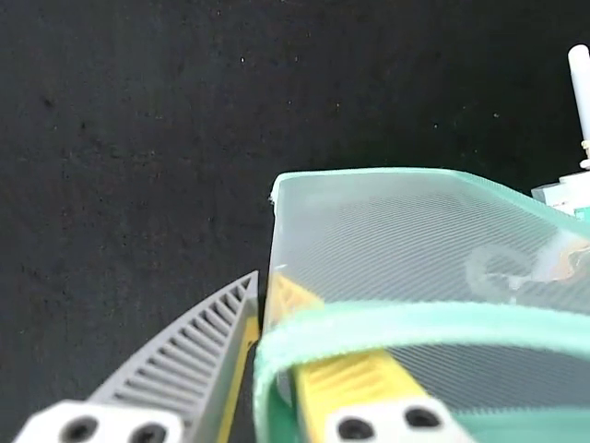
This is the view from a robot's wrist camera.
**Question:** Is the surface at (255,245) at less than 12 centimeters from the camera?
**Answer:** Nope

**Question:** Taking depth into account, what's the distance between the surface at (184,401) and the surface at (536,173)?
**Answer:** Approximately 27.9 centimeters

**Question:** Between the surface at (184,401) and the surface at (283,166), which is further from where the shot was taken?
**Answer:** The surface at (283,166)

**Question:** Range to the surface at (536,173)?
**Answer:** Approximately 27.9 centimeters

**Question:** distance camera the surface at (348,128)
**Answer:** Approximately 27.7 centimeters

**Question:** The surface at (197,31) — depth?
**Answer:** Approximately 27.7 centimeters

